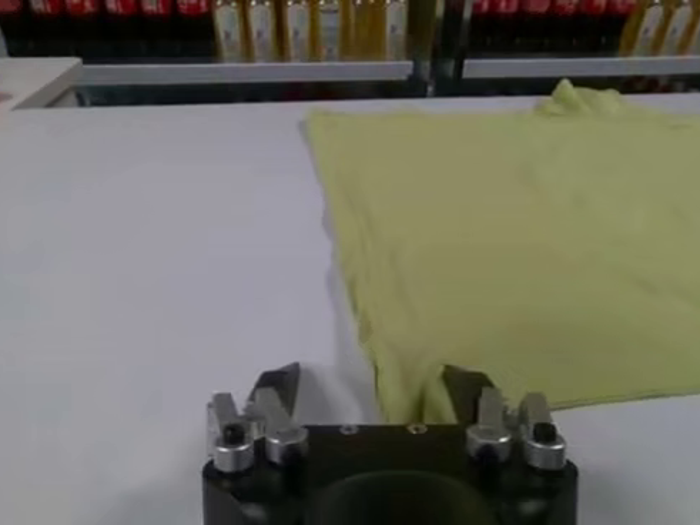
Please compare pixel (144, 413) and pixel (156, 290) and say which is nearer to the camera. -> pixel (144, 413)
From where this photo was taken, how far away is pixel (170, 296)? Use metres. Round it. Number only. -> 0.26
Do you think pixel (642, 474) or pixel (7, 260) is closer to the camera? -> pixel (642, 474)
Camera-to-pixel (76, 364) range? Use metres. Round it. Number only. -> 0.23
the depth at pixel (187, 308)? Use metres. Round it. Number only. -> 0.26
